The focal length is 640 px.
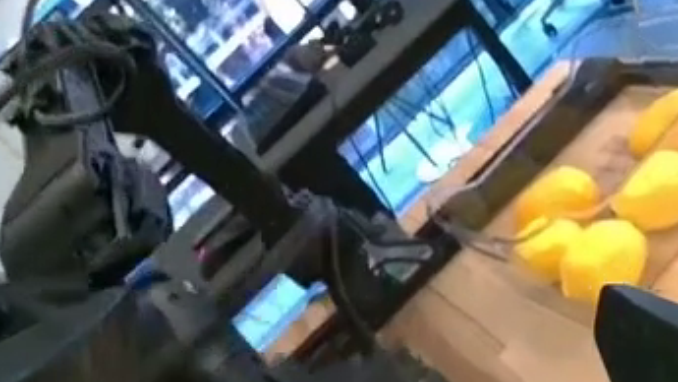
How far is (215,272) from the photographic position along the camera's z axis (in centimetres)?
102.6

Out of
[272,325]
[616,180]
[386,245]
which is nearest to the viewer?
[616,180]

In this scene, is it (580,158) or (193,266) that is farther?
(193,266)

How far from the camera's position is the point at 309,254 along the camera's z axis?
0.651m

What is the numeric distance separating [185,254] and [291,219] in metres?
0.639

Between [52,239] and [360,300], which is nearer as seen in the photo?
[52,239]

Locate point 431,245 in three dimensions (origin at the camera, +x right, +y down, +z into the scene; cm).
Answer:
(10.2, 6.0, 71.2)

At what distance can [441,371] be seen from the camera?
1.851ft

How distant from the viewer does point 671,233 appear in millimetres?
489

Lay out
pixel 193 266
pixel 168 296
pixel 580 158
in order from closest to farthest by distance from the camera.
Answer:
1. pixel 168 296
2. pixel 580 158
3. pixel 193 266

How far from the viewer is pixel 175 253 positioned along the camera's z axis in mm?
1280

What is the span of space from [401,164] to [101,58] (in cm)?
289.8

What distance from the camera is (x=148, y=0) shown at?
3.210 metres

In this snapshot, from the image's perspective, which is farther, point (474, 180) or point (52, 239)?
point (474, 180)

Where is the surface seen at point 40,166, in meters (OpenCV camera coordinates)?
(-0.152, -0.012, 0.320)

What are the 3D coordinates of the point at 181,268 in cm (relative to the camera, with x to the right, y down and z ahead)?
(-29.4, 14.5, 118.1)

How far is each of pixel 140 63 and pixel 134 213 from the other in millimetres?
241

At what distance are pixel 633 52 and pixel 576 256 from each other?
0.318 metres

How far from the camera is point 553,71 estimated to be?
2.854 ft

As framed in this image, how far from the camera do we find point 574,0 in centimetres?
336.3

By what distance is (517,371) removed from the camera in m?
0.502

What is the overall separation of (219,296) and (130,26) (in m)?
0.556

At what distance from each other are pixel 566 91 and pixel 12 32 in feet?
10.149
